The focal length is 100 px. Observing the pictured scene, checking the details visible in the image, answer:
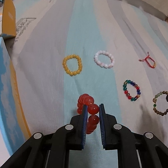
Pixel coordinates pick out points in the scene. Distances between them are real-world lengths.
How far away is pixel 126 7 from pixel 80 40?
2.865ft

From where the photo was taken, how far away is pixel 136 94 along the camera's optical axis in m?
0.28

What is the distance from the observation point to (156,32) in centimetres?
68.7

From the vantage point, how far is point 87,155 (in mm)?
180

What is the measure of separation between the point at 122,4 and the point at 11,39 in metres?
1.04

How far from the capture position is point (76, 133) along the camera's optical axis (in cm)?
7.4

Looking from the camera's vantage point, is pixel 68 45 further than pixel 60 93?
Yes

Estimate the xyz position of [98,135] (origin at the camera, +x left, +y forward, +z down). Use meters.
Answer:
(-0.030, 0.207, 0.114)

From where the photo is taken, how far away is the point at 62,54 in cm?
29.8

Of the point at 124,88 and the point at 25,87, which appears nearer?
the point at 25,87

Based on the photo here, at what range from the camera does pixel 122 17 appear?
61.8 centimetres

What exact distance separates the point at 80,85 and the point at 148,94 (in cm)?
22.6

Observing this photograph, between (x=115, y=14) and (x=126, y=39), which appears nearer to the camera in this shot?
(x=126, y=39)

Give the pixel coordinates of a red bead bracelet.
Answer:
(89, 107)

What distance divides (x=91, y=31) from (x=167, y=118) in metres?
0.47

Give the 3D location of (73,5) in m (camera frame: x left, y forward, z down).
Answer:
(0.086, 0.560, -0.542)

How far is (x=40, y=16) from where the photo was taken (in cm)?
41.7

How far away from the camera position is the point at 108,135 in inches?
2.77
